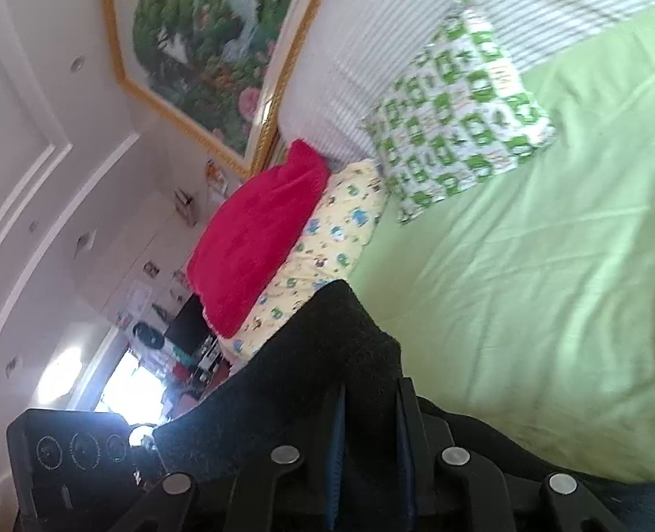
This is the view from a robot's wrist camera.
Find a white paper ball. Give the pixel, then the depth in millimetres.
This photo doesn't show any white paper ball.
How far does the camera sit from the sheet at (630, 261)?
Depth: 180 mm.
